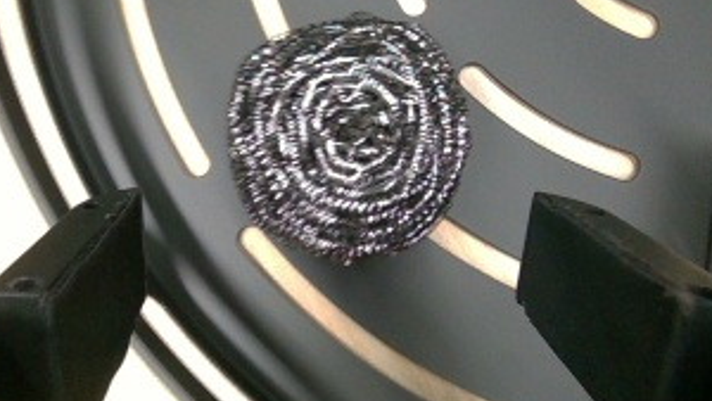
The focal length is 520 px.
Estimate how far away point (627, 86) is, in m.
0.15
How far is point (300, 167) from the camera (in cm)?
11.9
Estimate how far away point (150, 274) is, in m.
0.16
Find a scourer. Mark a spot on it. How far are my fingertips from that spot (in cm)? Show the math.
Where the fingertips would meet: at (322, 210), depth ≈ 11.2 cm
Scourer: at (347, 134), depth ≈ 11.6 cm
Ahead = object depth - fingertip depth = 11.6 - 11.2 = 0.4 cm
Right of the fingertips ≈ 0.6 cm
Down from the fingertips ≈ -1.7 cm
Total distance = √(ahead² + right² + down²) = √(0.4² + 0.6² + (-1.7)²) = 1.8 cm
